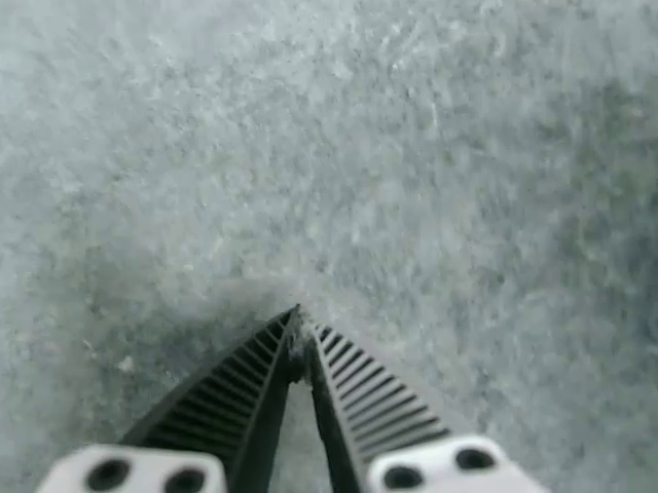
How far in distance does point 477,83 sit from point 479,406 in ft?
0.379

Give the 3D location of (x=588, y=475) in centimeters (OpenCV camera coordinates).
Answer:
(7.5, 6.6, 13.4)

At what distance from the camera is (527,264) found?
153 millimetres

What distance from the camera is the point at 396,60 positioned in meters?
0.187

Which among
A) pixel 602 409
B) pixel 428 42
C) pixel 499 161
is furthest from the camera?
pixel 428 42

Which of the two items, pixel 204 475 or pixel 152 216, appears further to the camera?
pixel 152 216

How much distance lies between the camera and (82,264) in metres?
0.200

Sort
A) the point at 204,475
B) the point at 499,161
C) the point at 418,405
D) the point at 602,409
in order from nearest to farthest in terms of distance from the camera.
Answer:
the point at 204,475 → the point at 418,405 → the point at 602,409 → the point at 499,161

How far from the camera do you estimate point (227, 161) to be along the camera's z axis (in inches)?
7.67

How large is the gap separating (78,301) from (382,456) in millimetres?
164

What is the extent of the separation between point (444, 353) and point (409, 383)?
2.29 inches

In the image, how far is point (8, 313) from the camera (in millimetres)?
203

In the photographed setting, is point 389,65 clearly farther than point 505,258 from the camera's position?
Yes

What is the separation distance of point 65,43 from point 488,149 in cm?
22.0

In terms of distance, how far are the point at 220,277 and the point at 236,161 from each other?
4.9cm

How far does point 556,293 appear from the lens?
149 mm

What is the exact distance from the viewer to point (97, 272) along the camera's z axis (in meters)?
0.197

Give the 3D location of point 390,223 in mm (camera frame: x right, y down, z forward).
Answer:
(22, -8, 169)

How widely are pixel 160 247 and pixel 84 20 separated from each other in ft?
0.465

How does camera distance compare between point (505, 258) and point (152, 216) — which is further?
point (152, 216)

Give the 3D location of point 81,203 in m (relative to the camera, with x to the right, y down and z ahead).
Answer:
(-0.111, -0.019, 0.209)

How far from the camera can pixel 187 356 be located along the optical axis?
0.577ft

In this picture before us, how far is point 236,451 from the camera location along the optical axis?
0.082 meters
